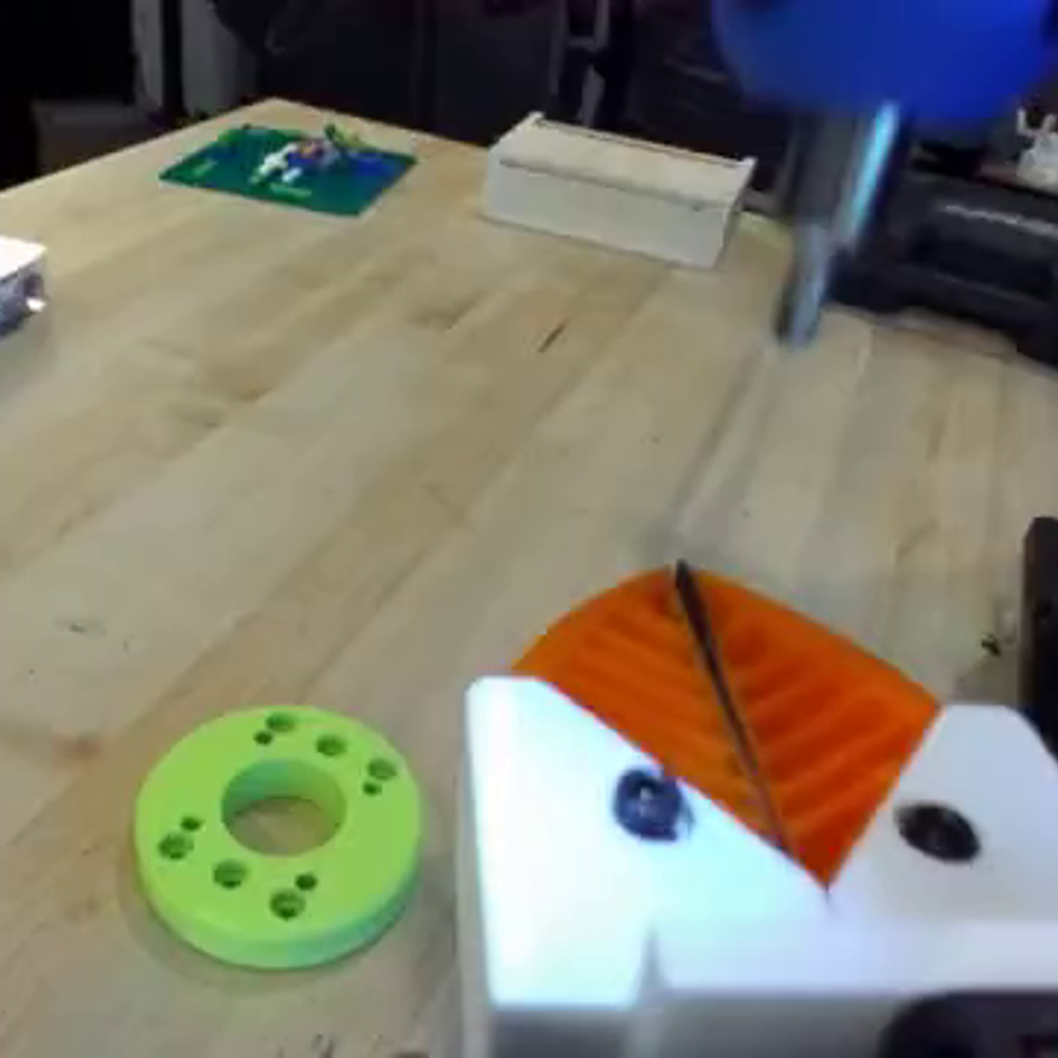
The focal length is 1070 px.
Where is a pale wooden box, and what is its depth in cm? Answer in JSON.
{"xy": [621, 180], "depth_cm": 84.7}
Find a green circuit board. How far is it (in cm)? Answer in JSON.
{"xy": [289, 163], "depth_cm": 95.8}
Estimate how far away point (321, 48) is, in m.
1.97
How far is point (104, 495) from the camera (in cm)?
51.0
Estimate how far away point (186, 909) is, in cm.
30.9
